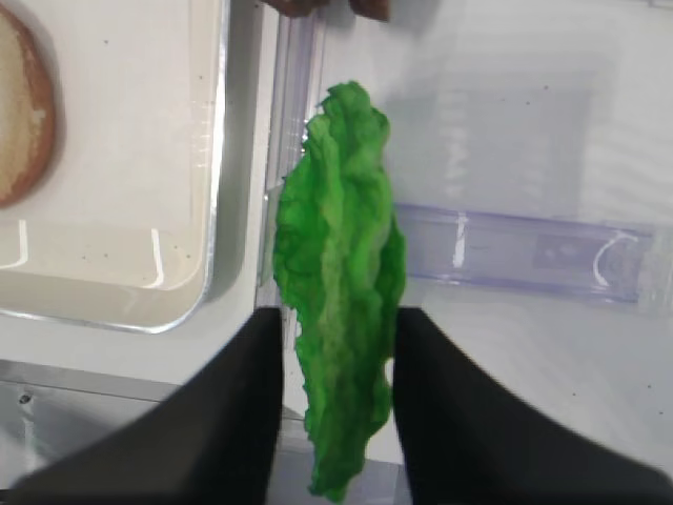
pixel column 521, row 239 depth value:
9.0 inches.
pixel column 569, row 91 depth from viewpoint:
8.5 inches.
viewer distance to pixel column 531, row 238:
9.0 inches.
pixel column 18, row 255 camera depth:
9.3 inches.
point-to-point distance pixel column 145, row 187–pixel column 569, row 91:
7.3 inches.
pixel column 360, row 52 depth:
8.5 inches.
